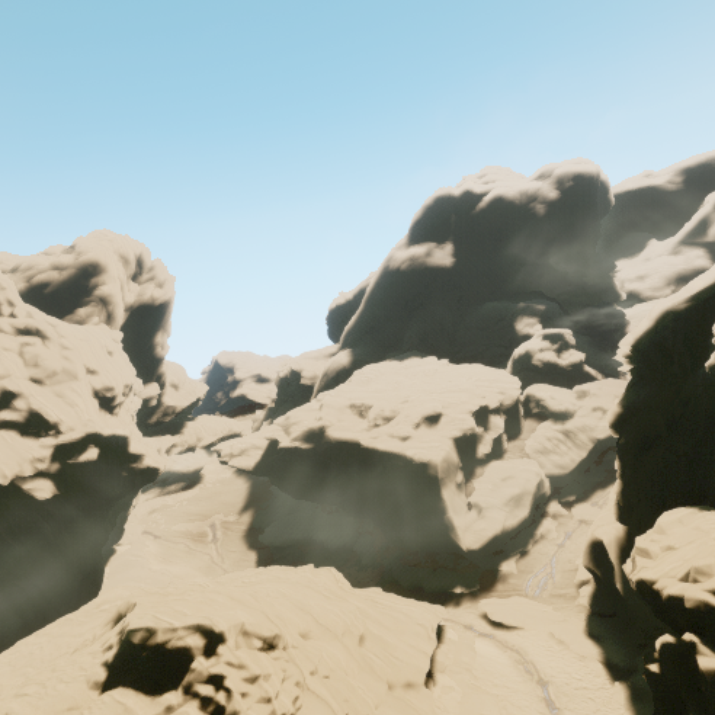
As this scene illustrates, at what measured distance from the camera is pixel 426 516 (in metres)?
41.2

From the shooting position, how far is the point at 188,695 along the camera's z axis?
15880mm

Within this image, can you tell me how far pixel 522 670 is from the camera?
90.4ft

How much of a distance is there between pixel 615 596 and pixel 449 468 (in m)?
16.7

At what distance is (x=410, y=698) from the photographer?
23.0 m

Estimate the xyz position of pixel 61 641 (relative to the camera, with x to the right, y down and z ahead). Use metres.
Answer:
(-16.42, 15.77, 25.36)

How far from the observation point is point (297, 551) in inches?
2306

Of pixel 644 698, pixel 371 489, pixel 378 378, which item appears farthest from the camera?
pixel 378 378

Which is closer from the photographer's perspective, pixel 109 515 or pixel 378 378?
pixel 109 515

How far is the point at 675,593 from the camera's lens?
51.0 ft

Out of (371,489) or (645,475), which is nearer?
(645,475)

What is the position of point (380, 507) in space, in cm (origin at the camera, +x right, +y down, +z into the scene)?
(216, 1447, 4469)

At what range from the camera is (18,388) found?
48.0 metres

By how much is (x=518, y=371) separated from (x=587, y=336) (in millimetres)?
14043

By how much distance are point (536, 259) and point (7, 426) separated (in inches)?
3030

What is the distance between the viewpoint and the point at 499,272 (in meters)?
80.1

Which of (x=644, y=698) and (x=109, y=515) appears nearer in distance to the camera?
(x=644, y=698)

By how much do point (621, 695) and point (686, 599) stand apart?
1467cm

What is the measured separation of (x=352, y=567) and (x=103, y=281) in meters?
59.2

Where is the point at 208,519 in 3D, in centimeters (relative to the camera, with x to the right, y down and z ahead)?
(-2381, 2589, 7364)

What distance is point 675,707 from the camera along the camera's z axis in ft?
49.0

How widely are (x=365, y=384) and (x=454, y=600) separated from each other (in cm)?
2927

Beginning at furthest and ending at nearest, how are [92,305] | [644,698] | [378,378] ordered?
1. [92,305]
2. [378,378]
3. [644,698]
